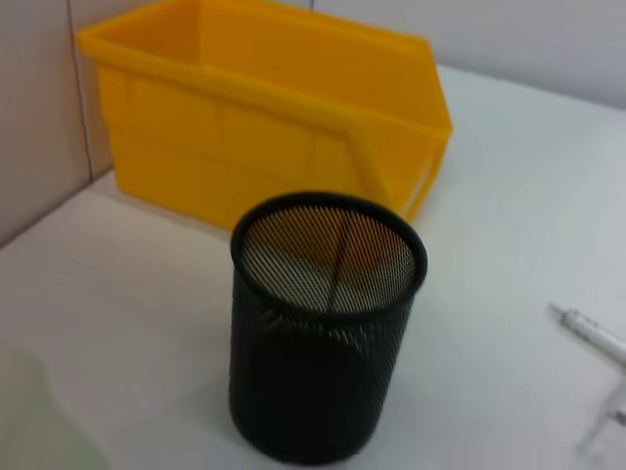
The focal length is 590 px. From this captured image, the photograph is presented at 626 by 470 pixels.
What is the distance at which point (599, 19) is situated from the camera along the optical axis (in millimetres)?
636

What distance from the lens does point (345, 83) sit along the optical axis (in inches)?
17.29

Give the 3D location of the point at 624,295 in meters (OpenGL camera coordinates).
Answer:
(0.214, -0.039, -0.404)

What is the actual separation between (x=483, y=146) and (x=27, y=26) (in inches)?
15.14

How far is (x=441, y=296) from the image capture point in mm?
385

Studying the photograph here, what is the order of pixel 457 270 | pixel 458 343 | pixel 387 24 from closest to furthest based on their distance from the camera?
pixel 458 343, pixel 457 270, pixel 387 24

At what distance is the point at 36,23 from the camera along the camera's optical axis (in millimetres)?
354

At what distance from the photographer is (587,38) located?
2.137 ft

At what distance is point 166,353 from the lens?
327 millimetres

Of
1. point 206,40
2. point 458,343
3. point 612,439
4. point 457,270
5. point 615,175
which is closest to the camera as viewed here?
point 612,439

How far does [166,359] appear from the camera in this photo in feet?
1.06

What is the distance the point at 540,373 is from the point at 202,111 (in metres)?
0.25

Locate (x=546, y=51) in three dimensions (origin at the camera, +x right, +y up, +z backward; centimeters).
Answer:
(26.8, 20.8, -67.2)

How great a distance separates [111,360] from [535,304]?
0.26m

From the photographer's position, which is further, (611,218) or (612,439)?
(611,218)

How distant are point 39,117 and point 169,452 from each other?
228 mm

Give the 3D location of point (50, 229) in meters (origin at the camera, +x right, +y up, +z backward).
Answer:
(-0.170, 0.005, -0.398)

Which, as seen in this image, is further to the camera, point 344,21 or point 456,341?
point 344,21

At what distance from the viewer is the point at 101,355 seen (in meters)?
0.32

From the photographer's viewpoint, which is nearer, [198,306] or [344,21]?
[198,306]

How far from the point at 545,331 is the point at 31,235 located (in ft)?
1.09

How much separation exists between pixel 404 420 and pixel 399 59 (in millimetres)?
242

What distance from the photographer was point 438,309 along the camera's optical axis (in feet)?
1.23
